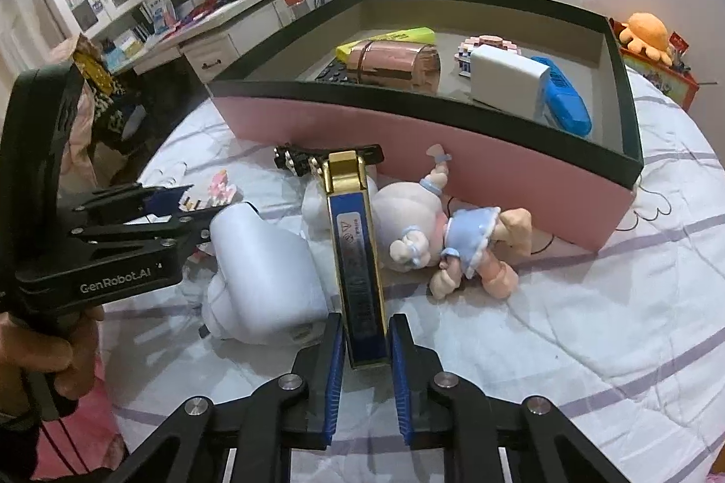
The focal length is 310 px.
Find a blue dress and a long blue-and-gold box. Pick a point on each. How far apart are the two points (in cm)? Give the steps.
Blue dress: pixel (451, 238), depth ≈ 12.4 cm
Long blue-and-gold box: pixel (352, 247), depth ≈ 10.6 cm
Gap across the image ≈ 4.0 cm
Depth gap = 12.4 - 10.6 = 1.8 cm
Straight-line distance = √(gap across the image² + depth gap²) = √(4.0² + 1.8²) = 4.4 cm
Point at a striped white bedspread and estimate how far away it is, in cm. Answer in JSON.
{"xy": [596, 328], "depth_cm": 10.5}
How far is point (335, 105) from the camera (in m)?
0.149
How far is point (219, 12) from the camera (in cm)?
72.7
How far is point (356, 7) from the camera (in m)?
0.285
